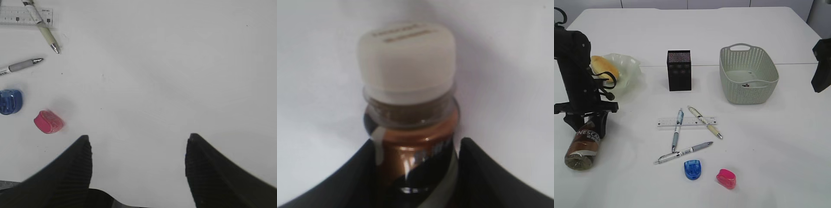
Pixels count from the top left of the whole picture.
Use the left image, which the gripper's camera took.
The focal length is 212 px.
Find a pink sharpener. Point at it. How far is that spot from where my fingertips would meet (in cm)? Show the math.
Where the fingertips would meet: at (137, 140), depth ≈ 12.1 cm
Pink sharpener: at (48, 121), depth ≈ 32.3 cm
Forward = object depth - fingertip depth = 32.3 - 12.1 = 20.2 cm
Right of the fingertips ≈ -13.6 cm
Down from the fingertips ≈ 1.4 cm
Total distance = sqrt(forward^2 + right^2 + down^2) = sqrt(20.2^2 + (-13.6)^2 + 1.4^2) = 24.4 cm
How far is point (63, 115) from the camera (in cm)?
35.6
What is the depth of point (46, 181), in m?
0.074
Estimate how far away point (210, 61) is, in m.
0.337
